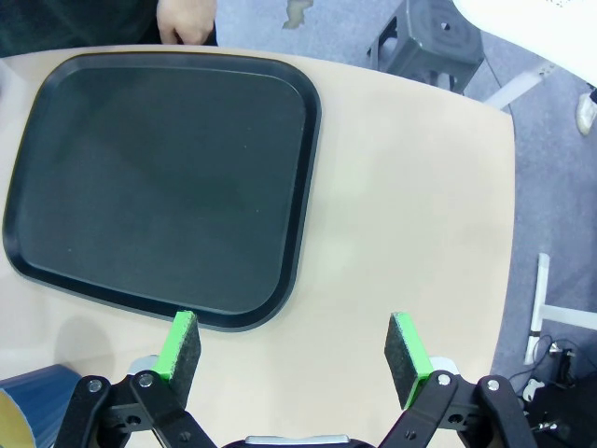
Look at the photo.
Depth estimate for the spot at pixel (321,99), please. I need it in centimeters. 32.3 centimeters.
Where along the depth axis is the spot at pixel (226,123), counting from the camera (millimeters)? 313 millimeters.
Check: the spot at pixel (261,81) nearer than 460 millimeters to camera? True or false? True.
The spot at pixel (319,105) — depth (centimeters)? 31.0 centimeters.
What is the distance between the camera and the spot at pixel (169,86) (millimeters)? 312 millimeters.
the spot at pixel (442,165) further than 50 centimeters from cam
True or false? False.
